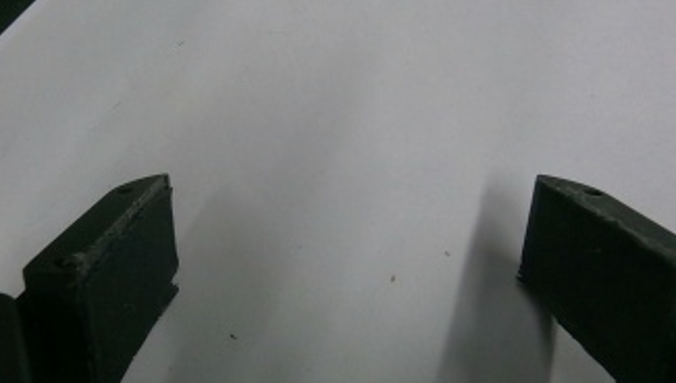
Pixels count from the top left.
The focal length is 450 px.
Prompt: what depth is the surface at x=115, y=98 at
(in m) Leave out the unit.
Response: 0.120

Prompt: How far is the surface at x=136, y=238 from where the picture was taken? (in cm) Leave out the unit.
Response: 7.1

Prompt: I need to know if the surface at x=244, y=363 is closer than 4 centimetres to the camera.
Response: No.

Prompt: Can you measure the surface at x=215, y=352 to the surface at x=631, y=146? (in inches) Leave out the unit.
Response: 4.6

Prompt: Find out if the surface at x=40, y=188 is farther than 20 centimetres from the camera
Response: No.

